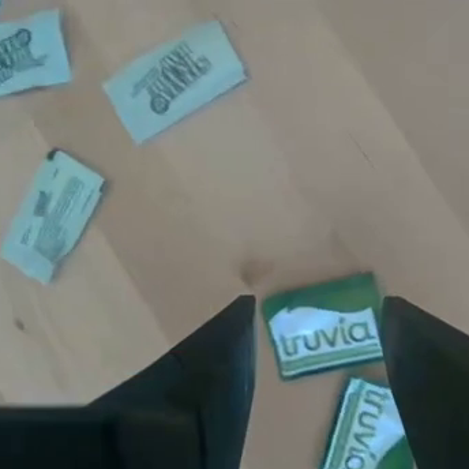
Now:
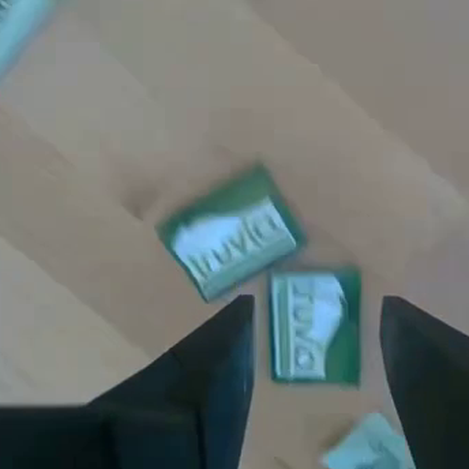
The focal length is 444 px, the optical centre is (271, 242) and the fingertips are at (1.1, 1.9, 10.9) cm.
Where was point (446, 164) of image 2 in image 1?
out of view
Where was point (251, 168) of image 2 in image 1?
[362, 273]
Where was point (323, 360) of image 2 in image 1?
out of view
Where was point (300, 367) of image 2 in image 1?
out of view
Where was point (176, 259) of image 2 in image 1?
[268, 333]
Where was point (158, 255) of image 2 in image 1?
[255, 324]
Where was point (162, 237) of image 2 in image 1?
[264, 310]
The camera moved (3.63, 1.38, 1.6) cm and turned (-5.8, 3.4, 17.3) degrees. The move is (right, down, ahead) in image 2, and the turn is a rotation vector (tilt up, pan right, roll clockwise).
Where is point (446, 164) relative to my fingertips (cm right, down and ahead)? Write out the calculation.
In image 1: out of view, so can't triangulate
Depth by eye ≈ 17.7 cm
Right of the camera = (x - centre x) * depth / focal length = (446 - 271) * 17.7 / 444 = 7.0 cm
Down from the camera = (y - centre y) * depth / focal length = (164 - 242) * 17.7 / 444 = -3.1 cm
From the fingertips = (right, down, depth) - fingertips = (7.0, -3.1, 17.7) - (1.1, 1.9, 10.9) = (5.9, -5.0, 6.8) cm
Would the fingertips close on that exact spot? no
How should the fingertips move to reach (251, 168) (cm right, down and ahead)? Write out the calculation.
In image 1: (362, 273)
Lens distortion: small
Corrected for the turn = (362, 273) rotated by (5.8, -3.4, -17.3) degrees = (334, 204)
Shift in x = 334 - 251 = 83 px
Pixels from centre = 334 - 271 = 63 px
Depth = (focal length * move right - pixels from centre * move ahead) / shift = (444 * 3.63 - 63 * 1.6) / 83 = (1611.72 - 100.8) / 83 = 1510.92 / 83 = 18.2 cm
Right of the camera = (x - centre x) * depth / focal length = (251 - 271) * 18.2 / 444 = -0.8 cm
Down from the camera = (y - centre y) * depth / focal length = (168 - 242) * 18.2 / 444 = -3.0 cm
From the fingertips = (right, down, depth) - fingertips = (-0.8, -3.0, 18.2) - (1.1, 1.9, 10.9) = (-1.9, -4.9, 7.3) cm
Would the fingertips close on that exact spot? no
